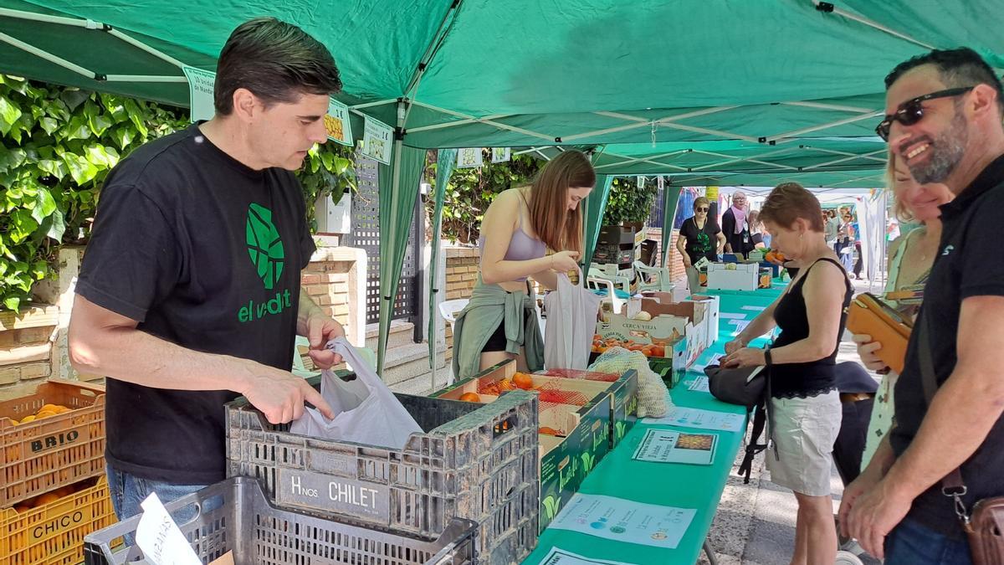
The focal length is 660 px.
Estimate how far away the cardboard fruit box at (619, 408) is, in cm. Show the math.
Endpoints: (541, 376), (638, 376)
True size ≈ 33.3 cm
Size in pixels = 638 - 541 = 97 px
Depth = focal length * true size / size in pixels = 660 * 33.3 / 97 = 226.6 cm
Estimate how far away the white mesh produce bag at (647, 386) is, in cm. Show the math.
Endpoints: (604, 351), (669, 413)
True size ≈ 33.7 cm
Size in pixels = sqrt((669 - 604)^2 + (413 - 351)^2) = 90 px
Depth = focal length * true size / size in pixels = 660 * 33.7 / 90 = 247.1 cm
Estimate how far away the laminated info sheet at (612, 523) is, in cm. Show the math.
Endpoints: (560, 510), (686, 529)
True size ≈ 30.7 cm
Size in pixels = sqrt((686 - 560)^2 + (529 - 510)^2) = 127 px
Depth = focal length * true size / size in pixels = 660 * 30.7 / 127 = 159.5 cm
